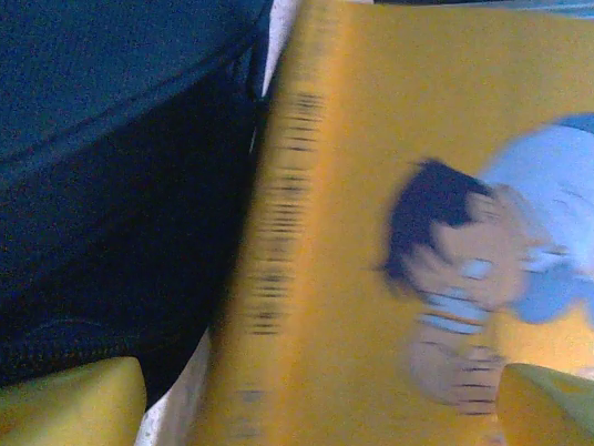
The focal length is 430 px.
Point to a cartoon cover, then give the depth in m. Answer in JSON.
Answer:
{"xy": [424, 260], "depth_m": 0.099}

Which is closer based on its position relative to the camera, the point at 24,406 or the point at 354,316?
the point at 24,406

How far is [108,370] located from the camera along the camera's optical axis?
3.30 inches

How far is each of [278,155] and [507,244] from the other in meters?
0.058

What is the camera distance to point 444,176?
0.102m

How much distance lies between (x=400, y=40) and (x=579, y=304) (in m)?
0.078

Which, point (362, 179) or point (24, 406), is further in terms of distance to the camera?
point (362, 179)

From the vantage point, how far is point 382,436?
0.305ft

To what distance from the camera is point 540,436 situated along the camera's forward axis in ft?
0.245

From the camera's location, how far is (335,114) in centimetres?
10.3

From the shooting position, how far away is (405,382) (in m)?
0.095

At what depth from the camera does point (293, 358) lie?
9.3cm

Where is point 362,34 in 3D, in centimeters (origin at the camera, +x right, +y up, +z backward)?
(1.7, 4.7, -10.7)

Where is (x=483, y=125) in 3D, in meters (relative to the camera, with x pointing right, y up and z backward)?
(0.046, 0.024, -0.105)

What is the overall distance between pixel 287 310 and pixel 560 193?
7.2 centimetres

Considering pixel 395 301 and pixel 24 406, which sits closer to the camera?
pixel 24 406

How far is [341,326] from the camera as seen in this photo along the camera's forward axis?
0.096 metres

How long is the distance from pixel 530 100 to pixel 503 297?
0.050 meters
